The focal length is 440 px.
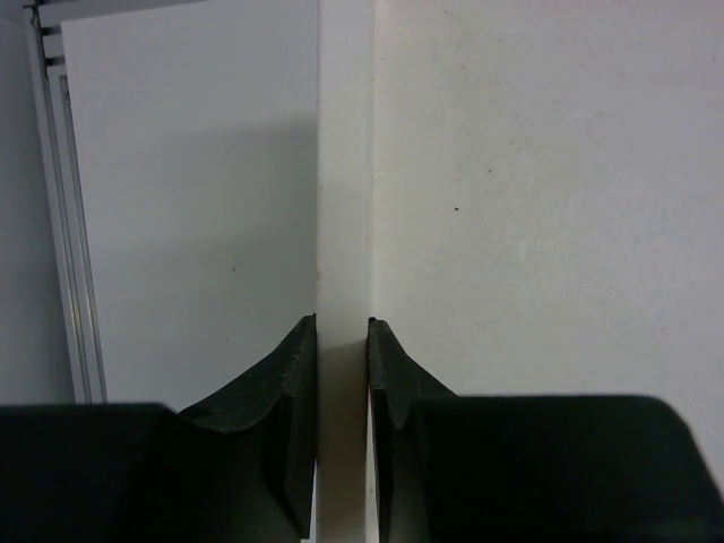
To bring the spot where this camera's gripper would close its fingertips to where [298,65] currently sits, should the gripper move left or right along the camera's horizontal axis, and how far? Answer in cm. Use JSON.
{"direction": "left", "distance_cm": 5.5}

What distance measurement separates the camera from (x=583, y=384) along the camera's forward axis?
0.16 meters

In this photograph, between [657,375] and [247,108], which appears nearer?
[657,375]

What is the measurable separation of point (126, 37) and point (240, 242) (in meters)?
0.22

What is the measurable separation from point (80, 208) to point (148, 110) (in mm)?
119

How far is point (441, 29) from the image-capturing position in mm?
155

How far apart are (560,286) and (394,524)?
0.12m

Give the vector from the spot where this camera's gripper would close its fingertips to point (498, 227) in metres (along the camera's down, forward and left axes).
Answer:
(-0.034, 0.010, -0.054)

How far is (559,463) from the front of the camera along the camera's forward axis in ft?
0.10

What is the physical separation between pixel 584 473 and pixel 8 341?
21.18 inches

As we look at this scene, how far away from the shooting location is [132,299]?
1.358 feet

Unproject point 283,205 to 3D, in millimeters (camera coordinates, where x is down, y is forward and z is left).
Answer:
(-60, 405, 76)

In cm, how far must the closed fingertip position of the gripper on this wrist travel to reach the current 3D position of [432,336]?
3.3

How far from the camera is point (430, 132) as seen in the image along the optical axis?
0.16m

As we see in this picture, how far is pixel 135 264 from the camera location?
413 millimetres

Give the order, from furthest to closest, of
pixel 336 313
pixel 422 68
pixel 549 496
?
pixel 422 68 → pixel 336 313 → pixel 549 496

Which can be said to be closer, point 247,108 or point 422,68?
point 422,68

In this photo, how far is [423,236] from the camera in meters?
0.16

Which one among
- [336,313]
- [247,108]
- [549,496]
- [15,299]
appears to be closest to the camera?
[549,496]

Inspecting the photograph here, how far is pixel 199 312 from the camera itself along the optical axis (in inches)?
16.19

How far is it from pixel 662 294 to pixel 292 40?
1.209 feet

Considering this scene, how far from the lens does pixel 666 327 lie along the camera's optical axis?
16.2cm

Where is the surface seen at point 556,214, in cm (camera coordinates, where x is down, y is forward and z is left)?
(-2.1, 15.9, -6.8)

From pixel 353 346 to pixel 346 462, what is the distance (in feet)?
0.10

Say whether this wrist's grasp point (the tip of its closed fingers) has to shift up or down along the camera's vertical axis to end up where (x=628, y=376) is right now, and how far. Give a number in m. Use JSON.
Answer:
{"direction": "down", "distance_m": 0.020}

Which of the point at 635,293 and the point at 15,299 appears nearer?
the point at 635,293

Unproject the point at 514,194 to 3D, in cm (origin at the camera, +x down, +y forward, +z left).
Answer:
(-2.8, 15.9, -5.3)
